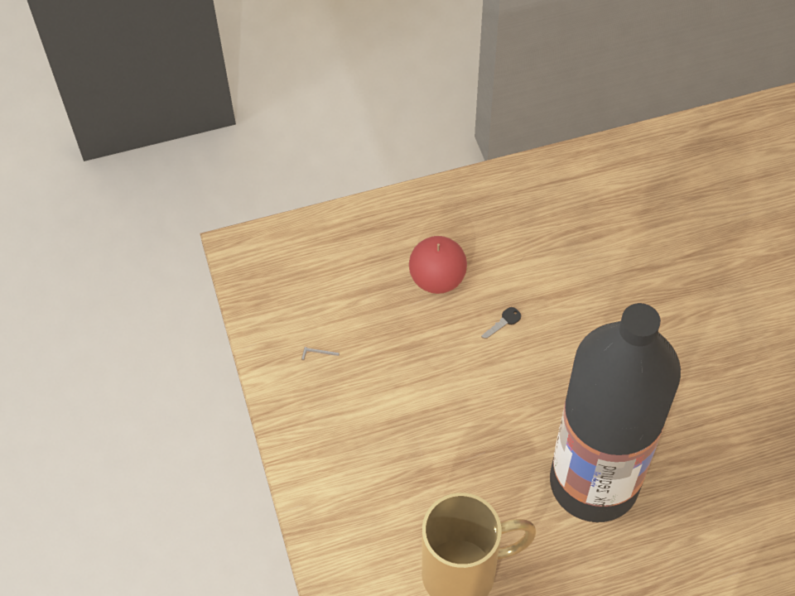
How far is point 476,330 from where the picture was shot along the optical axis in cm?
138.5

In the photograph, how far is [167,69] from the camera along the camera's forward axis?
252.6 centimetres

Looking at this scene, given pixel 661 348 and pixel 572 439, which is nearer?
pixel 661 348

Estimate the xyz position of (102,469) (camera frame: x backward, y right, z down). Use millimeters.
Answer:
(-2329, -518, 301)

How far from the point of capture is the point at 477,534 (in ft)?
4.051

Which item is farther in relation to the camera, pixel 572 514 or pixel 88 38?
pixel 88 38

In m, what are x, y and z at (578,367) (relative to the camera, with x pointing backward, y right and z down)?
(-1.092, 0.149, 0.058)

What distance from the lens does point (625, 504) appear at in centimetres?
125.2

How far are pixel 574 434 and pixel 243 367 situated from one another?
38.0 centimetres

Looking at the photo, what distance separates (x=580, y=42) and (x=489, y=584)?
1430mm

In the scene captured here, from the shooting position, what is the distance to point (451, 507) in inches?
46.84

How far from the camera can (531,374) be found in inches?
53.45

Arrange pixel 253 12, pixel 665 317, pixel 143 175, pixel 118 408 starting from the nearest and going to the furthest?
pixel 665 317
pixel 118 408
pixel 143 175
pixel 253 12

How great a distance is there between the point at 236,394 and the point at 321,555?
45.91 inches

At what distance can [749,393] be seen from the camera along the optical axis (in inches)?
52.89

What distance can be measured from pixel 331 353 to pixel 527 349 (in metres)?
0.203

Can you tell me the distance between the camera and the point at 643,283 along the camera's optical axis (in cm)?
141.3
